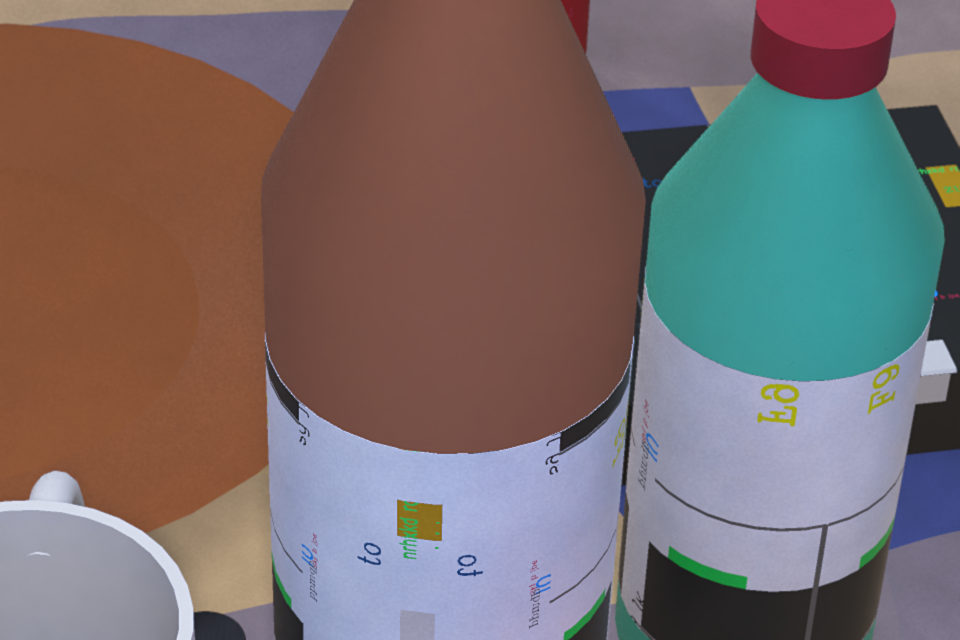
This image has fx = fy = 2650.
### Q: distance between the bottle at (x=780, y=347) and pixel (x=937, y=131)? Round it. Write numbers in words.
twenty-four centimetres

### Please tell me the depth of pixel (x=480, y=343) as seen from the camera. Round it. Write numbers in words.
fifty centimetres

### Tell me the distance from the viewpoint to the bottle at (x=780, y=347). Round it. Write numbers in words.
fifty-nine centimetres

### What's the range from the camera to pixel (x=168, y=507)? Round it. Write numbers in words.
sixty-nine centimetres

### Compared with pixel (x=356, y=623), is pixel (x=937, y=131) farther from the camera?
yes

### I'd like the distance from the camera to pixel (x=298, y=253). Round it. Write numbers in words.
fifty-one centimetres

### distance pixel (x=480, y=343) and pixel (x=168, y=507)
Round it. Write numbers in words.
twenty-one centimetres

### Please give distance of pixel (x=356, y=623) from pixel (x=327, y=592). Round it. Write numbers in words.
one centimetre

